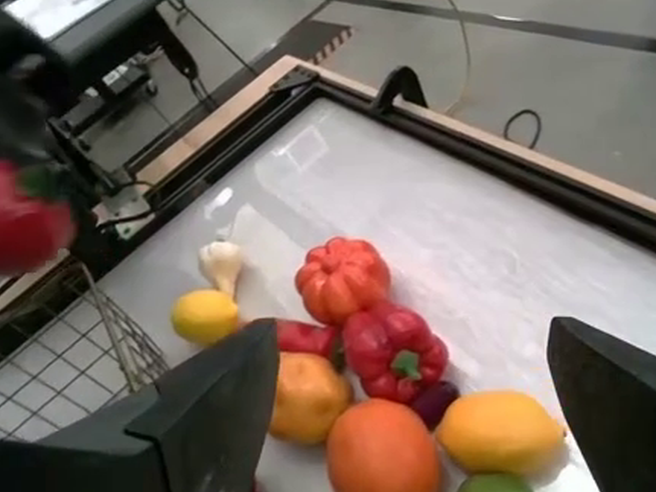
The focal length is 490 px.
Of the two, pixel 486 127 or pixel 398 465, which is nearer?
pixel 398 465

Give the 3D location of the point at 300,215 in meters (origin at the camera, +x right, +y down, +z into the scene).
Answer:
(-0.030, -0.035, 0.579)

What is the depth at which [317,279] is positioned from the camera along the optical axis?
418mm

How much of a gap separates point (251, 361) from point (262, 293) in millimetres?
440

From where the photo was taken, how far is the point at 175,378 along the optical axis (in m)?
0.08

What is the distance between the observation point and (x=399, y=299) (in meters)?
0.44

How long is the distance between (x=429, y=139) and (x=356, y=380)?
0.29 m

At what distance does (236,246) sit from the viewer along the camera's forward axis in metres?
0.56

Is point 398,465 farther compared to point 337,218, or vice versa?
point 337,218

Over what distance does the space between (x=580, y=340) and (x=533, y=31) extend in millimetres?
2495

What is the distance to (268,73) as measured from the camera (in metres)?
0.84

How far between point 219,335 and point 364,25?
111.84 inches

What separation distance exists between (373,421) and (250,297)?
25.0cm

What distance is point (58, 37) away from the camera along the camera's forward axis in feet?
3.09

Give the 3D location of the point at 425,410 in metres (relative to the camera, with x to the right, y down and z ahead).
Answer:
(0.069, 0.116, 0.339)

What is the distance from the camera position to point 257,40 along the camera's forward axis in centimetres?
332.5

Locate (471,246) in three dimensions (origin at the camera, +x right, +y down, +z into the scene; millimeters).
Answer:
(131, 0, 442)

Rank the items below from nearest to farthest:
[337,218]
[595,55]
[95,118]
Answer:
1. [337,218]
2. [595,55]
3. [95,118]

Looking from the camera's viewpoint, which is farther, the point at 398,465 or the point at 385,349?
the point at 385,349

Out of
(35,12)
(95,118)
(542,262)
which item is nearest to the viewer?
(542,262)

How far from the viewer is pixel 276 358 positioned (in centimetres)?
10.4

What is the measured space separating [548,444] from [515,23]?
2.45m

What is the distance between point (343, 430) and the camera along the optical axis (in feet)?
1.04
